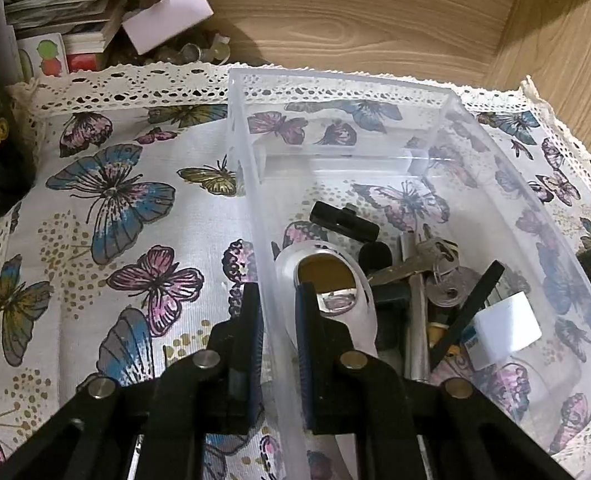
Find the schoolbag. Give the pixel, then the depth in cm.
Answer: Schoolbag not visible.
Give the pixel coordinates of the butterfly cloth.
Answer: <101, 204>
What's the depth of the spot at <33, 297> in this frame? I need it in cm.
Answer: 14.9 cm.
